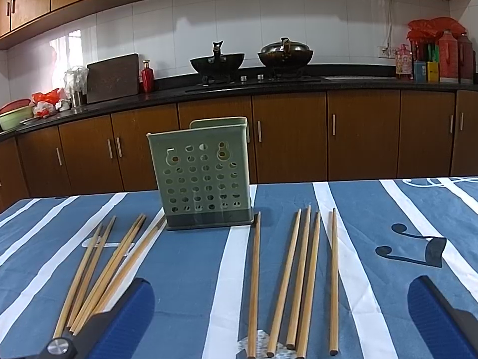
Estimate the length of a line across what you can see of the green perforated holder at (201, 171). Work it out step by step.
Physical span ≈ 12.6 cm
Opposite edges: (156, 177), (248, 169)
Span in the image = √((248 − 156)² + (177 − 169)²) = 92 px
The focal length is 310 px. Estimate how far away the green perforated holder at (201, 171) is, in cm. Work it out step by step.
Depth = focal length × physical span ÷ span in the image = 310 × 12.6 ÷ 92 = 42.5 cm
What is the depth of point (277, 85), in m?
1.452
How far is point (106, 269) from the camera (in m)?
0.322
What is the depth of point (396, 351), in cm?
21.6
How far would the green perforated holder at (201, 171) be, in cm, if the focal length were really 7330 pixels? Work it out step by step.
Depth = focal length × physical span ÷ span in the image = 7330 × 12.6 ÷ 92 = 1003.9 cm
